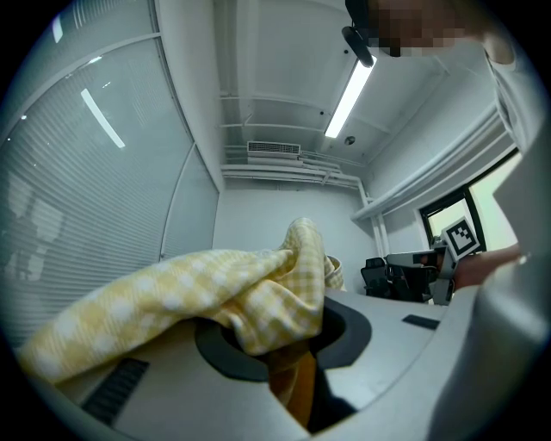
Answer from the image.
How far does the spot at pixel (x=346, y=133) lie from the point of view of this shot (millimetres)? That's 2066 mm.
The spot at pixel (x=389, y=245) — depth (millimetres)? Roughly 2045 mm.
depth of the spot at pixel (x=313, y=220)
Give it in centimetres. It's about 251.0 cm away.
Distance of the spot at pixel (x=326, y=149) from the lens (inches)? The depth is 91.7 in.
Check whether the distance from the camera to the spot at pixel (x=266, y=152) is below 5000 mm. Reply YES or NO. YES
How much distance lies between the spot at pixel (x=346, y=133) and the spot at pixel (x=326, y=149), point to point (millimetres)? Roughly 498 mm.
